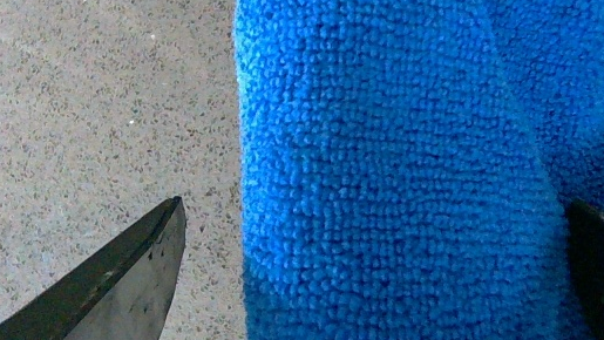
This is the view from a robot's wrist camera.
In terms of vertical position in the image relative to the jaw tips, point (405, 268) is further down.
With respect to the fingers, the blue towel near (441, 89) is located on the right.
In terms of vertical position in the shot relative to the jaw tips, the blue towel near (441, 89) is further up.
